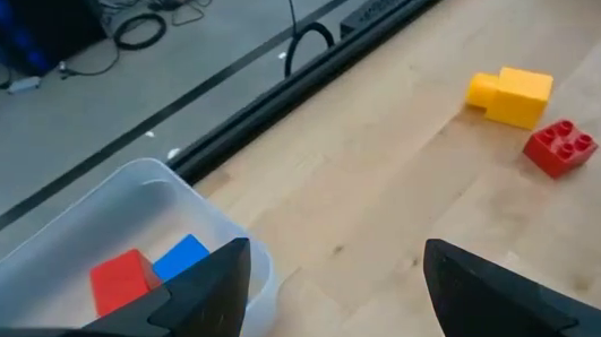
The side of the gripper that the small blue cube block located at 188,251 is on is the left.
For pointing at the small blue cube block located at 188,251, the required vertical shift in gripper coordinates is down.
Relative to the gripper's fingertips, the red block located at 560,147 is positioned 0.172 meters to the right, 0.001 meters up and 0.158 meters forward.
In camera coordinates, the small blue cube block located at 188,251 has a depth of 0.223 meters.
